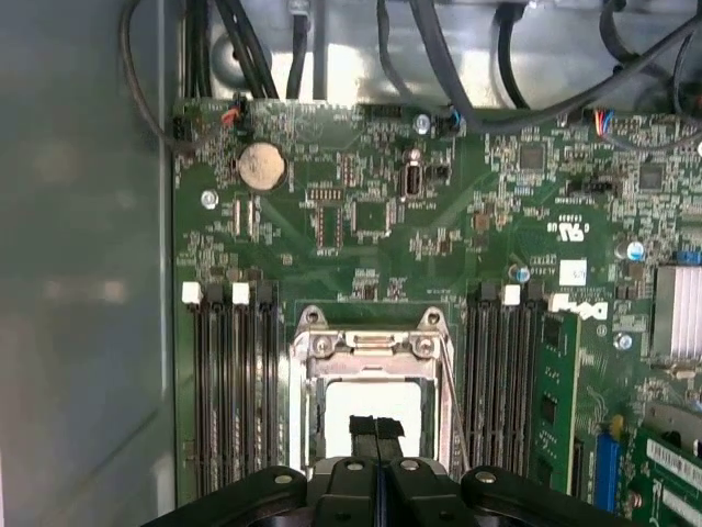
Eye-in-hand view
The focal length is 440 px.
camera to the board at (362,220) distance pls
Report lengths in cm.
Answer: Roughly 19.9 cm from the viewpoint.
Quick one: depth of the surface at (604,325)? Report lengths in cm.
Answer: Estimated at 20.8 cm.
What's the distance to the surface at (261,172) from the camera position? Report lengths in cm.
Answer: 18.9 cm from the camera.
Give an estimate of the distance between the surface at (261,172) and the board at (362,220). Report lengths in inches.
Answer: That's roughly 1.9 in.
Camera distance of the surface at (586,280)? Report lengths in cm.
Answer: That's 20.6 cm.
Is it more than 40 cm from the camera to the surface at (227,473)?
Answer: No
